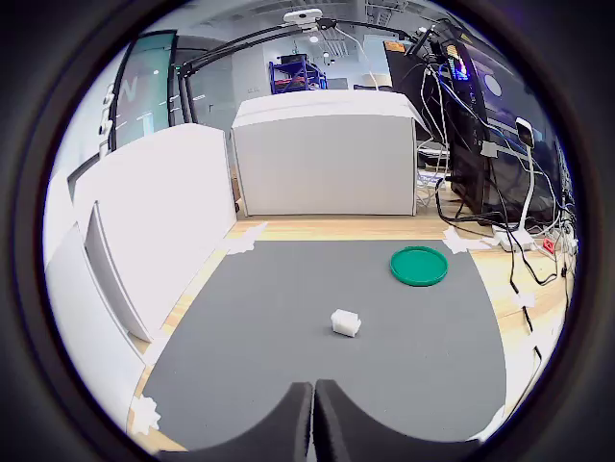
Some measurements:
### Let me know the depth of the spot at <281, 179>. Reply in plain English.
The z-distance from the camera to the spot at <281, 179> is 50.6 cm.

### Is it the case that the spot at <351, 197> lies farther from the camera than the spot at <380, 304>? Reply YES or NO.
YES.

### Of the two, the spot at <344, 221> and the spot at <317, 262>, which is closest to the camera? Reply in plain English.
Of the two, the spot at <344, 221> and the spot at <317, 262>, the one nearest the camera is the spot at <317, 262>.

### Guess how far the spot at <471, 261> is from the lens. Reply in plain English.
The camera is separated from the spot at <471, 261> by 33.3 cm.

### Between the spot at <380, 304> and the spot at <344, 221>, how far is it? Reply in plain English.
The 3D distance between the spot at <344, 221> and the spot at <380, 304> comes to 22.4 cm.

### Tell me how far it is between the spot at <281, 179> and the spot at <471, 261>. Reply in plain English.
The real-world distance between the spot at <281, 179> and the spot at <471, 261> is approximately 37.2 cm.

### Estimate the real-world distance between the spot at <257, 64> and the spot at <351, 197>. Reply in plain English.
The segment joining the spot at <257, 64> and the spot at <351, 197> has a length of 465.0 cm.

### How far does the camera sit from the spot at <257, 64>? Reply in plain English.
The image puts the spot at <257, 64> at a depth of 378.4 cm.

